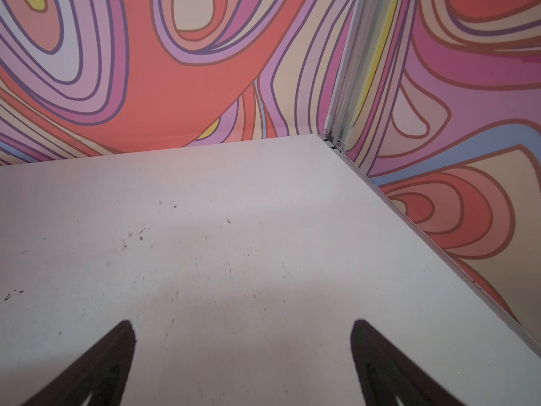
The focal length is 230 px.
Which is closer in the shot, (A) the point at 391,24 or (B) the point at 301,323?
(B) the point at 301,323

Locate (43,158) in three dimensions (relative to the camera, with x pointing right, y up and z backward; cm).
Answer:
(-39.1, 7.2, -34.8)

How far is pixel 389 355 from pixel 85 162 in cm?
42.3

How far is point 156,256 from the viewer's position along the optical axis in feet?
0.716

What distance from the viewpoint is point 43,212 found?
244 mm

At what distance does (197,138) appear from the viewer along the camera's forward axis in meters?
0.409

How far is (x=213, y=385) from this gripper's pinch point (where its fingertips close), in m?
0.092

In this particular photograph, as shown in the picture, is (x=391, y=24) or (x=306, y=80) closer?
(x=391, y=24)

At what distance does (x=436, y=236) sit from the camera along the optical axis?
1.070ft

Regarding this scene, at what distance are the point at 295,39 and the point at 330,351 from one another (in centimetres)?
40.6

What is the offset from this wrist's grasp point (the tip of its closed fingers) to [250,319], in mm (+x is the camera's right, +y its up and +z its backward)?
(-7, -39, -92)

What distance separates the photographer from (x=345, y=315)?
199 mm

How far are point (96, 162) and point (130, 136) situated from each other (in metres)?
0.073

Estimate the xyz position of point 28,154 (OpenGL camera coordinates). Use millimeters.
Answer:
(-408, 76, -337)

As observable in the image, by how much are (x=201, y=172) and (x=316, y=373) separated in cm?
26.5

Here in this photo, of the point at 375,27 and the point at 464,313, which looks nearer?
the point at 464,313

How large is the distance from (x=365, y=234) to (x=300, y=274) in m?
0.094

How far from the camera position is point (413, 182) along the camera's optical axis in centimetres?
34.8

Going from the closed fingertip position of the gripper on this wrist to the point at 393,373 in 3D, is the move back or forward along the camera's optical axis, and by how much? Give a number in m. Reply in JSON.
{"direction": "back", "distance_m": 0.021}

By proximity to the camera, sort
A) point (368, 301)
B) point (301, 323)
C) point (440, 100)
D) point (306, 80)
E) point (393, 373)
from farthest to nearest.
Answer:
point (306, 80)
point (440, 100)
point (368, 301)
point (301, 323)
point (393, 373)

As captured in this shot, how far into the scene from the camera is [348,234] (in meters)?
0.267

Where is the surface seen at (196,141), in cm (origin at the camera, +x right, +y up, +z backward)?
(-14.0, 10.7, -41.1)

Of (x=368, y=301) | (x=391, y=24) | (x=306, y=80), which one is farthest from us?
(x=306, y=80)

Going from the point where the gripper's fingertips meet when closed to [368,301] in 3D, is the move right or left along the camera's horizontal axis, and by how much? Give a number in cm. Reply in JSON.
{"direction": "right", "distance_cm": 9.5}

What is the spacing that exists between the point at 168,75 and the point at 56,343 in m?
0.342

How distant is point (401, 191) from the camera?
0.370 m

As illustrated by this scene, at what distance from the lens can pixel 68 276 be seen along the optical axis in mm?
193
